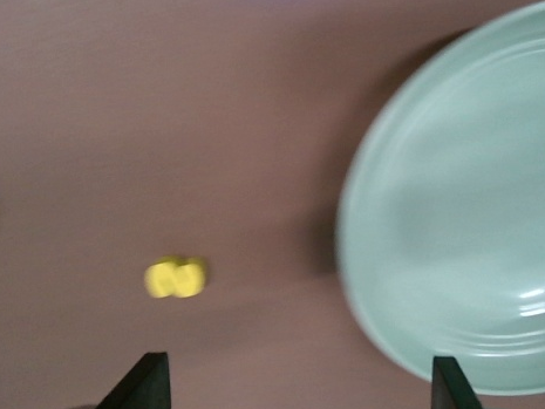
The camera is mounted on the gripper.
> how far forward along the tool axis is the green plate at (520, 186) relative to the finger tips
Roughly 6.0 centimetres.
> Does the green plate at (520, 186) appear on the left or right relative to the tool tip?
Right.
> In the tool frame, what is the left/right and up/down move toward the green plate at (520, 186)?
Right: 10.1 centimetres and up: 6.0 centimetres.
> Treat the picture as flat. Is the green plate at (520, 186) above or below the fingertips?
Above.
